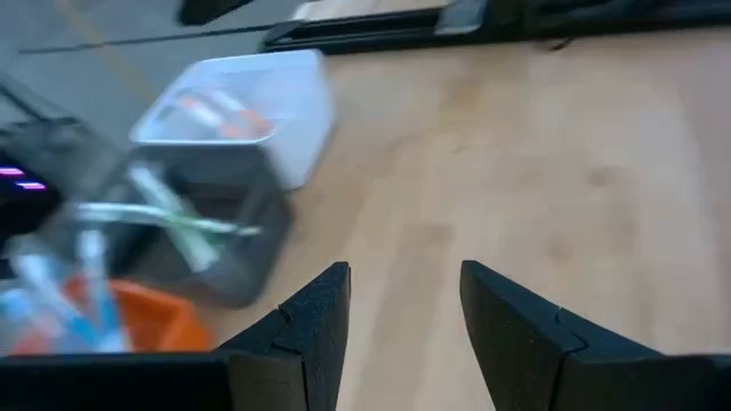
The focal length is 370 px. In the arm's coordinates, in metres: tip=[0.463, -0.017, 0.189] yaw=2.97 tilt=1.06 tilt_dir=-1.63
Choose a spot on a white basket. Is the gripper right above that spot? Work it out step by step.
White basket: pixel (272, 73)
Going straight down, the gripper lands: below the picture
Offset right in the picture ≈ -0.155 m
Offset up in the picture ≈ 0.365 m
Picture right, in the arm's axes = (cos(yaw), sin(yaw)) = (cos(2.97), sin(2.97)) = (-0.985, 0.171)
Picture up, in the arm's axes = (-sin(yaw), cos(yaw)) = (-0.171, -0.985)
Move = offset right × picture right + offset up × picture up = -0.155 × (-0.985, 0.171) + 0.365 × (-0.171, -0.985) = (0.090, -0.386) m
Goal = tip + move = (0.463, -0.017) + (0.090, -0.386) = (0.553, -0.403) m
Length of the move = √(0.090² + (-0.386)²) = 0.396 m
Lined up (within 0.02 m)? 0.396 ≥ 0.02, so no
